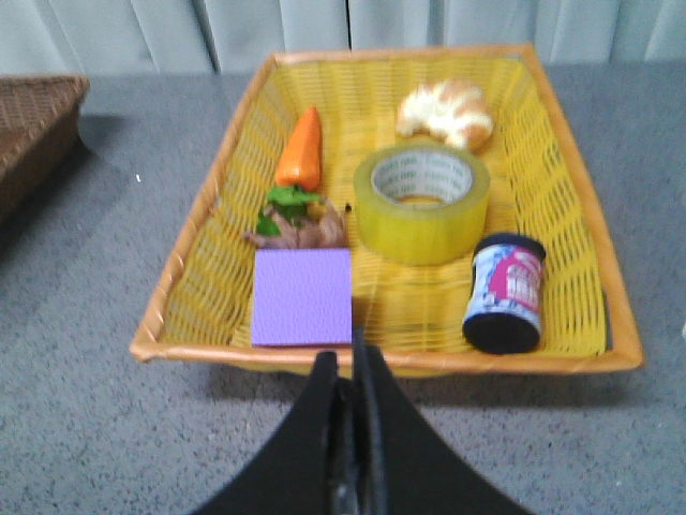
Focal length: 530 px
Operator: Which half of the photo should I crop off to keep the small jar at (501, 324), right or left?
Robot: Left.
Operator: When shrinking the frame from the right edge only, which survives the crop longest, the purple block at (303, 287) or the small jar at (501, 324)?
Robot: The purple block.
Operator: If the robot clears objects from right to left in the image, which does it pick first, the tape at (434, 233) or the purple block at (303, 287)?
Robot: The tape.
